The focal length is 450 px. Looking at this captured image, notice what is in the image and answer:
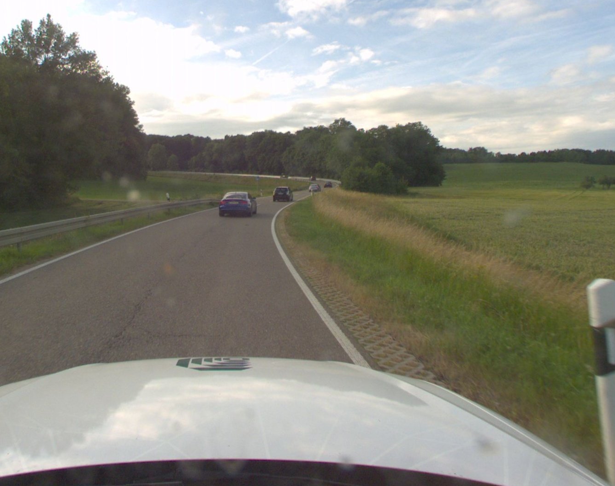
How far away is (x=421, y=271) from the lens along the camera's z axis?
8.77m

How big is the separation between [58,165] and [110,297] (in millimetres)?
39210

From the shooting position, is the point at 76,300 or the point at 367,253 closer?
the point at 76,300

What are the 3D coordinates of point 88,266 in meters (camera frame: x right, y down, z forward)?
(-4.26, 0.49, 8.13)

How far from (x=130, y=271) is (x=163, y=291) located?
5.14 feet

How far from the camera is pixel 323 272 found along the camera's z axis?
28.4 feet

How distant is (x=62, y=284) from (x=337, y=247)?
6.76m

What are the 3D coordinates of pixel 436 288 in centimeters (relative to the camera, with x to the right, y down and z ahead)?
(184, 64, 753)

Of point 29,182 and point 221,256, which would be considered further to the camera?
point 29,182

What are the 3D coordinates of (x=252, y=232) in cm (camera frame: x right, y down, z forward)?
(-205, -36, 1602)

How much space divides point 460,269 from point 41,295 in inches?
249

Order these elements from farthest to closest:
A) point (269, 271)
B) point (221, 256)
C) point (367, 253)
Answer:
1. point (367, 253)
2. point (221, 256)
3. point (269, 271)

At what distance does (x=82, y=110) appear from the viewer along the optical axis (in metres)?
44.3

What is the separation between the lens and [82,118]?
39502 millimetres

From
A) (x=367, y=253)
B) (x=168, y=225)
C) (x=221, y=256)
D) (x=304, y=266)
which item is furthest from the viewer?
(x=168, y=225)

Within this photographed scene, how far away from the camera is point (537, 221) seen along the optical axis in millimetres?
41813

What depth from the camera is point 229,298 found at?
20.5 ft

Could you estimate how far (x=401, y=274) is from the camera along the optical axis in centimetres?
893

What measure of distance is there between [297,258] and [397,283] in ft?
11.0

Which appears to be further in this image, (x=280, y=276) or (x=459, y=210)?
(x=459, y=210)

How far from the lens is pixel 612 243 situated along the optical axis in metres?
29.2

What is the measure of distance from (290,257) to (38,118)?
125ft

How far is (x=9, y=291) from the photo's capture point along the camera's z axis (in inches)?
234
